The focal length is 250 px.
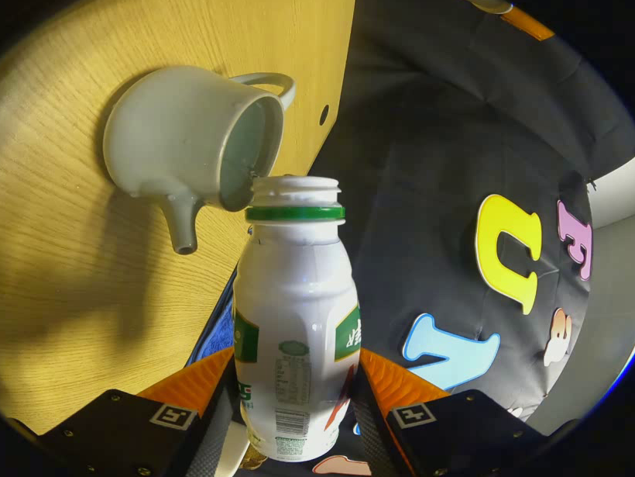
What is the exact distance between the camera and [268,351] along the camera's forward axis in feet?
0.236

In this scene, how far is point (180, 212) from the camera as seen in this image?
0.074 m

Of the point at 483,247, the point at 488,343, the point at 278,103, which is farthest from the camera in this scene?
the point at 483,247

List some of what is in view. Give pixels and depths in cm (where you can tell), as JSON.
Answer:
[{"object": "wooden table", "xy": [28, 269]}, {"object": "water bottle", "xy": [294, 323]}, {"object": "teapot", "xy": [185, 142], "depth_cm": 6.3}]

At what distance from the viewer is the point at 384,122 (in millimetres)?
580

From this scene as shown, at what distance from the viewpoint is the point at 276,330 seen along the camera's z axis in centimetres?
7.1

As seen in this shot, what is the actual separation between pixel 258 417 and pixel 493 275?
592 millimetres

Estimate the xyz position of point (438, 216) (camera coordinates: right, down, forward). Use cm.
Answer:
(28.9, -6.1, 53.4)

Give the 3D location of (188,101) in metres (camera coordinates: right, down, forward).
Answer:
(-0.041, -0.052, 0.061)

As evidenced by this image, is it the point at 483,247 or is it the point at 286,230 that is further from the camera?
the point at 483,247

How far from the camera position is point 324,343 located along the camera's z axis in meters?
0.073

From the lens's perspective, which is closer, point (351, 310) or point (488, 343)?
point (351, 310)

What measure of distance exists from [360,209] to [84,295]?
53.2 centimetres

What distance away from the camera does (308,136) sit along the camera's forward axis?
1.479 ft

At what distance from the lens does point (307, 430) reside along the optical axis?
8.1 centimetres

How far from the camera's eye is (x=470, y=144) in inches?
22.12

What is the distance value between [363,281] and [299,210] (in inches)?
17.34

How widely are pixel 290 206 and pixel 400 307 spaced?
46.0cm
